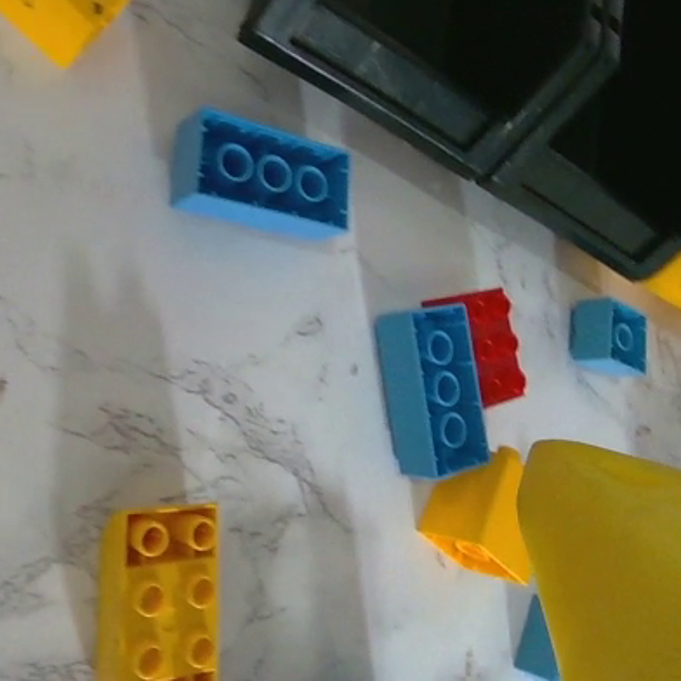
- If your gaze crosses the photo side to side and lands on the blue oblong lego at x=256, y=176 later than the red lego at x=489, y=308, which edge is it heading toward, right or left?
[a] right [b] left
- [b] left
- Is it accurate to tell a viewer of this photo that the yellow cube at x=469, y=520 sits on the left side of the blue oblong lego at x=256, y=176?
[a] yes [b] no
- [b] no
